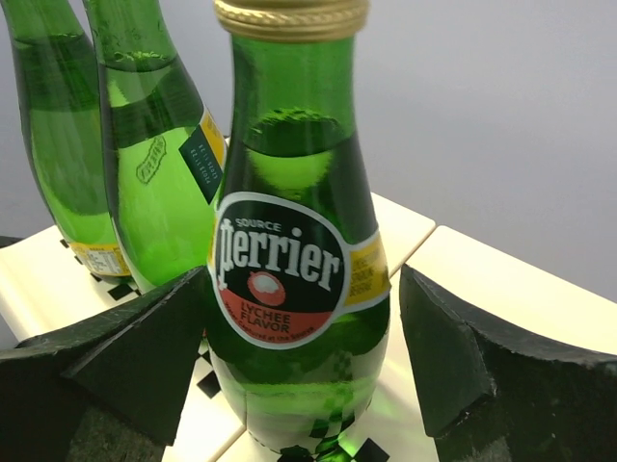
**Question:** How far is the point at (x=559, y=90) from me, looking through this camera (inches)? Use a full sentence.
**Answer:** The depth of the point at (x=559, y=90) is 11.6 inches.

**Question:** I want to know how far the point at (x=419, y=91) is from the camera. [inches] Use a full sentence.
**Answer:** The distance between the lens and the point at (x=419, y=91) is 14.8 inches.

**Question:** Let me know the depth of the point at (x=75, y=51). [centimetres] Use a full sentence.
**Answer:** Along the camera's viewing axis, the point at (x=75, y=51) is 17.9 centimetres out.

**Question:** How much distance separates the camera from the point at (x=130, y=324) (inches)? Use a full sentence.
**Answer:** Seen from the camera, the point at (x=130, y=324) lies at a depth of 3.5 inches.

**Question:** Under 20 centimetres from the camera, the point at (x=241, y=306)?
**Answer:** yes

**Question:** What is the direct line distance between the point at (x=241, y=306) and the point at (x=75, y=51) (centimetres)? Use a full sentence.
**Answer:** The point at (x=75, y=51) lies at a distance from the point at (x=241, y=306) of about 16.2 centimetres.

